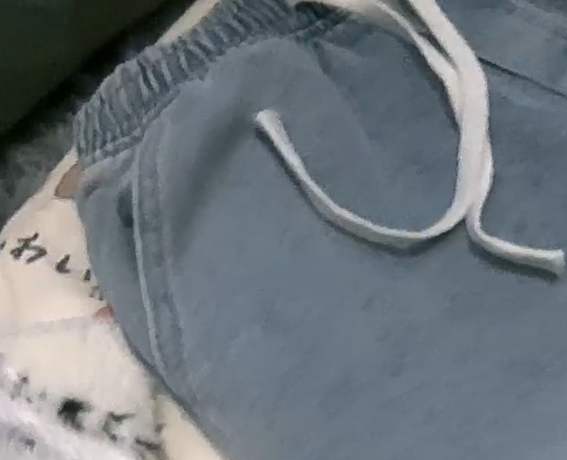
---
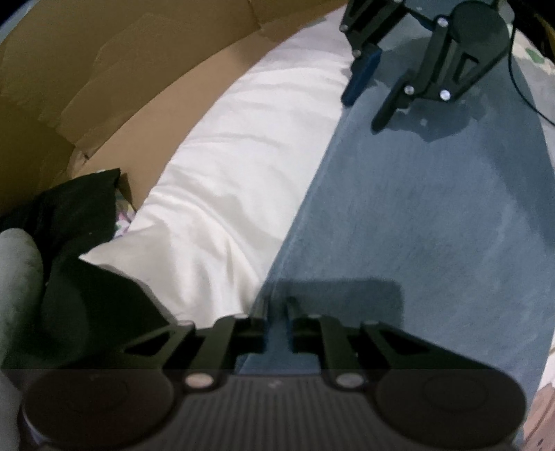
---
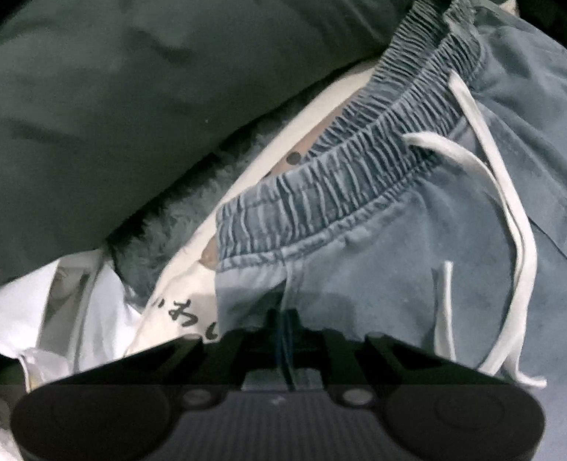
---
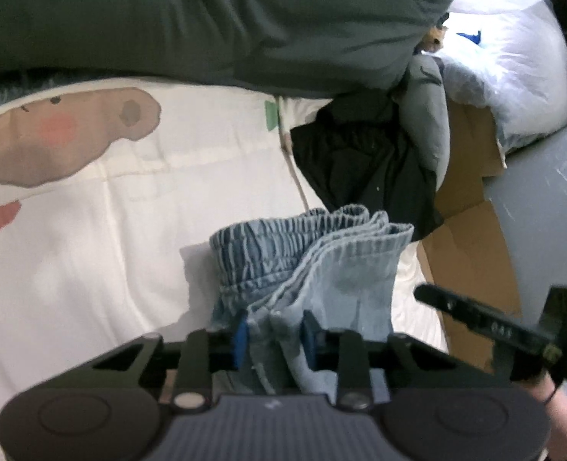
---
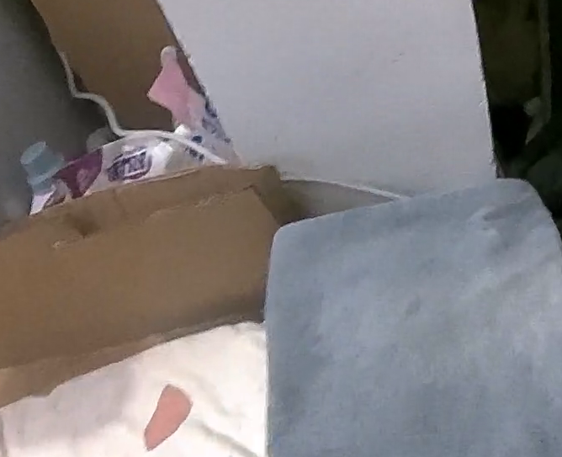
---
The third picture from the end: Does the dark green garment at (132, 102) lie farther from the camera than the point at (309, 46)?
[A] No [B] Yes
A
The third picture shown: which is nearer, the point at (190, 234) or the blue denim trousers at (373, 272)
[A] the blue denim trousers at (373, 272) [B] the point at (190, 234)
A
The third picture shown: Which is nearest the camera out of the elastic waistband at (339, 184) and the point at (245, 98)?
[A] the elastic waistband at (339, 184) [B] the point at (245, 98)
A
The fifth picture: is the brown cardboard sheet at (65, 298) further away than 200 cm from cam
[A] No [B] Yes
A
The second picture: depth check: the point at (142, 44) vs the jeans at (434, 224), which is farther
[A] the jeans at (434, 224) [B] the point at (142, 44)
B
